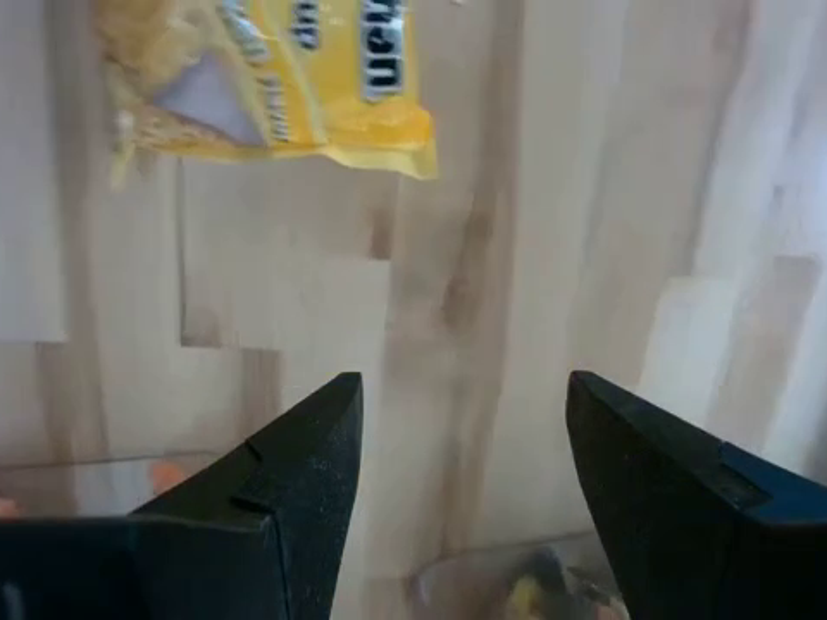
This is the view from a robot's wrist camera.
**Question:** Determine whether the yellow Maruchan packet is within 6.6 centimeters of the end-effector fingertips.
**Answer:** no

